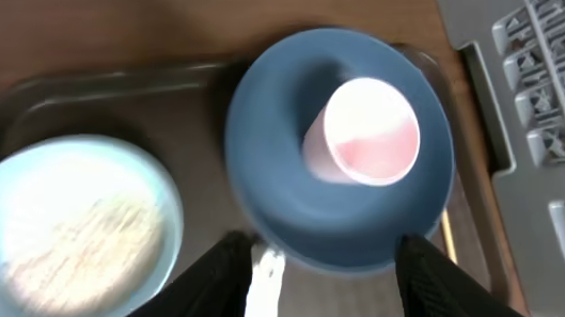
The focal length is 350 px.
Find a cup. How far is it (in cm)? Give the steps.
Pixel: (366, 136)
Opposite edges: (358, 183), (365, 78)
Apparent span = √((365 − 358)² + (183 − 78)²) = 105 px
Actual span ≈ 7.6 cm
Distance = focal length × actual span / apparent span = 350 × 7.6 / 105 = 25.3 cm
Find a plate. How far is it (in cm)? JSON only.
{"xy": [276, 125], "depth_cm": 30.7}
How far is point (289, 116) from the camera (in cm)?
31.5
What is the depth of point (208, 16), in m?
0.317
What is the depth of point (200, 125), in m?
0.289
